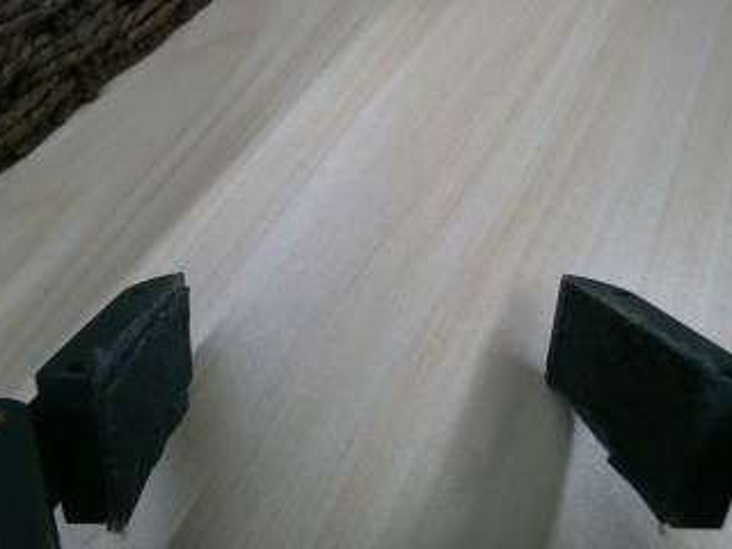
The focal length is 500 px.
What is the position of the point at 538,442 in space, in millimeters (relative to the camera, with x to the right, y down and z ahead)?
(34, 34, 102)

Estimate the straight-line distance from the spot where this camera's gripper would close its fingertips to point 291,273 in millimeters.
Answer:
20

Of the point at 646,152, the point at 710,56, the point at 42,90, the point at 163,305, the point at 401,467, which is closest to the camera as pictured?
the point at 163,305

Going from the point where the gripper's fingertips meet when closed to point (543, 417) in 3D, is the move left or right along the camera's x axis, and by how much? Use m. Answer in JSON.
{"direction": "right", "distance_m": 0.036}

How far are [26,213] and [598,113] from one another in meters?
0.16

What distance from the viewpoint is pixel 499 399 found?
10.6 cm

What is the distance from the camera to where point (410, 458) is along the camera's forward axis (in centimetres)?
9.9

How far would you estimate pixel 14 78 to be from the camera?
0.371 feet

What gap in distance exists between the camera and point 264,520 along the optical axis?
0.09m

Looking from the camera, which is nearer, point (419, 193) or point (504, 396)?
point (504, 396)

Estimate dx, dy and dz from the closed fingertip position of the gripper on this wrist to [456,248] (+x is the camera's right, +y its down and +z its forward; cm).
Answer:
(2.1, -1.4, 0.9)

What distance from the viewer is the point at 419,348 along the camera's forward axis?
0.11 metres

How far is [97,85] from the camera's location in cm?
13.5

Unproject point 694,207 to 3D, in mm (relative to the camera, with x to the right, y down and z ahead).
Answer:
(84, -17, 134)

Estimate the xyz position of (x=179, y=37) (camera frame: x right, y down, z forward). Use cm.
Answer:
(-5.9, -7.5, 15.2)

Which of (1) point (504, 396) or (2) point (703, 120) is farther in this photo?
(2) point (703, 120)

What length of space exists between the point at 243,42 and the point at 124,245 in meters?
0.08

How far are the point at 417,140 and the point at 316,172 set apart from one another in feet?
0.10

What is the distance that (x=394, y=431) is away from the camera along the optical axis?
0.10m

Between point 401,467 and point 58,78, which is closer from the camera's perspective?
point 401,467

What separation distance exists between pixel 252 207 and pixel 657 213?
0.10 metres

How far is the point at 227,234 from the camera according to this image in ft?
0.39

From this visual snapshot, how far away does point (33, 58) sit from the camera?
0.12 m

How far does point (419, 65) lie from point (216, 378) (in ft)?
0.37

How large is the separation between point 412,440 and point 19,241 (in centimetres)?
10.3

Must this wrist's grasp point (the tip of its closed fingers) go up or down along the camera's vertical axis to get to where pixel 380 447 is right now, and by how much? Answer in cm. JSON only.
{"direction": "down", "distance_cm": 2.7}

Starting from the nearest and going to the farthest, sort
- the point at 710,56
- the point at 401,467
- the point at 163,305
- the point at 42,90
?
the point at 163,305, the point at 401,467, the point at 42,90, the point at 710,56
